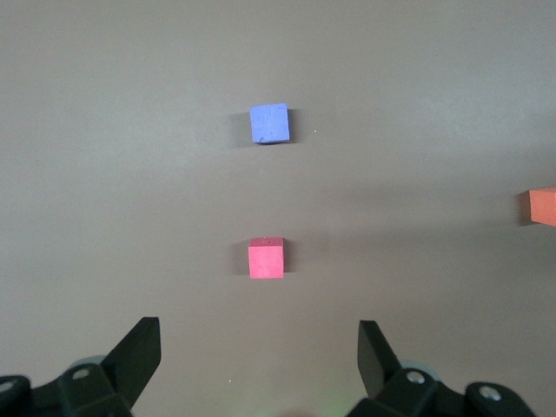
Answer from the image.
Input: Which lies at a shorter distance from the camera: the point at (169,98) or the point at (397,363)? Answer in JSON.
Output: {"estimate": "point at (397,363)"}
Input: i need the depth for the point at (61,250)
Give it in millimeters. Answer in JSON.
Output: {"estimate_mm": 659}
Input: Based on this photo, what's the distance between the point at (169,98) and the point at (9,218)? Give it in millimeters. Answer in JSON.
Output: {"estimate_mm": 395}
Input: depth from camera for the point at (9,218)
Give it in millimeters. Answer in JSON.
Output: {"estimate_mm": 650}
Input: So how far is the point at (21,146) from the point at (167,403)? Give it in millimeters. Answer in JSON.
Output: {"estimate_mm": 591}
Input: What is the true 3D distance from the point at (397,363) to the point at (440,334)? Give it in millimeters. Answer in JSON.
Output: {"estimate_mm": 650}
